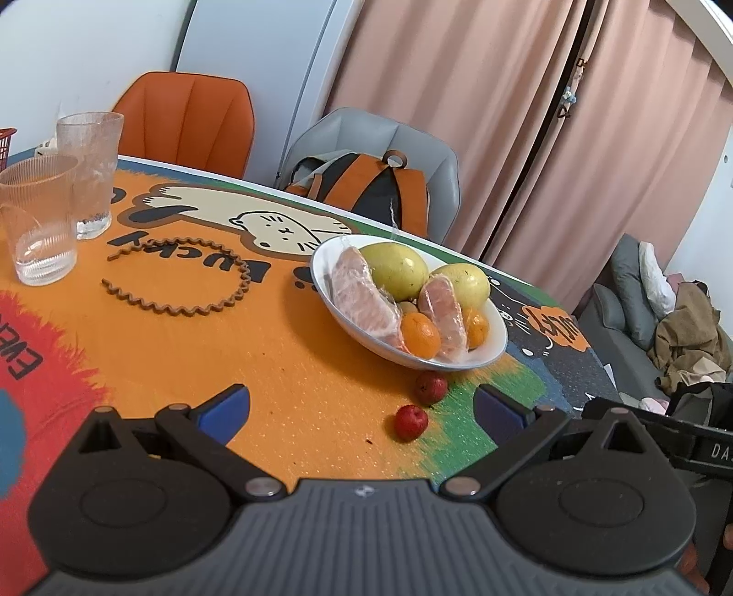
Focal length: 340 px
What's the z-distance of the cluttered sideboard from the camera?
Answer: I can't find the cluttered sideboard in this picture.
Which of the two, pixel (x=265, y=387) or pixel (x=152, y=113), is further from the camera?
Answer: pixel (x=152, y=113)
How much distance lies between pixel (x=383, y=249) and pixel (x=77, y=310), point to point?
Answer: 28.3 cm
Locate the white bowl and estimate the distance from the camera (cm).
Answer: (x=495, y=353), 29.0 cm
